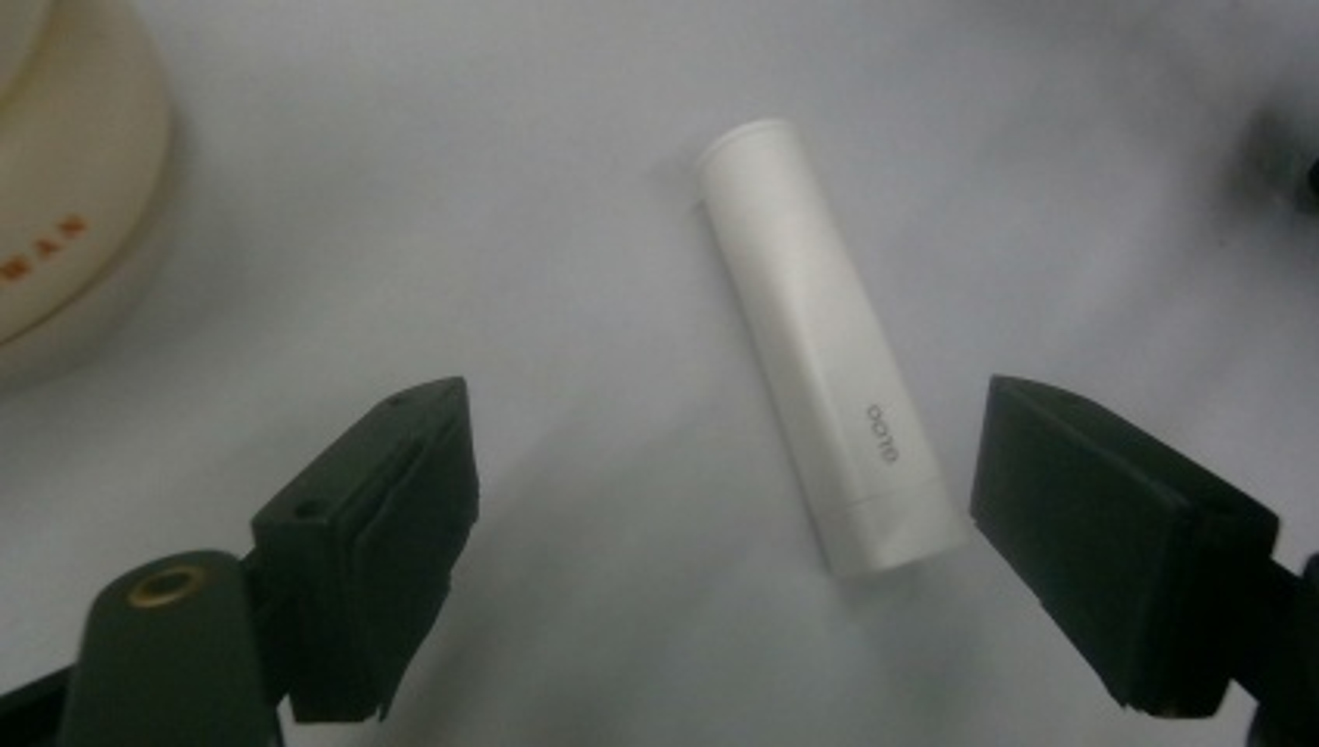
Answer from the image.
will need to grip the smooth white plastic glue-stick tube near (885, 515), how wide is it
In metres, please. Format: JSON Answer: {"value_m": 0.022}
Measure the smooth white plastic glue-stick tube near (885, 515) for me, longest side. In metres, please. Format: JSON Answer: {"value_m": 0.088}
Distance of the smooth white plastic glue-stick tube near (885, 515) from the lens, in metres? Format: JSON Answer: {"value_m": 0.114}
